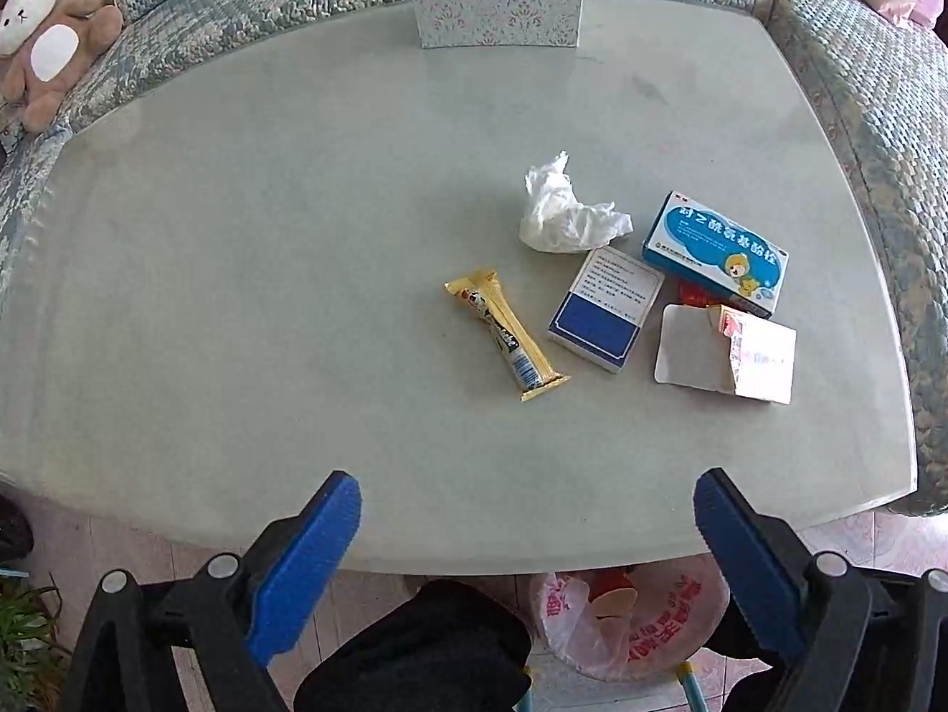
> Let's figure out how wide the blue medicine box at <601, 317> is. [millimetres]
59 mm
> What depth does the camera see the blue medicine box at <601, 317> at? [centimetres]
31.2 cm
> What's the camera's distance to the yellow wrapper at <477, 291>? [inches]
12.5 in
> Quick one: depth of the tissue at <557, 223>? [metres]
0.311 m
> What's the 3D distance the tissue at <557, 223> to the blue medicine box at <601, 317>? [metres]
0.075 m
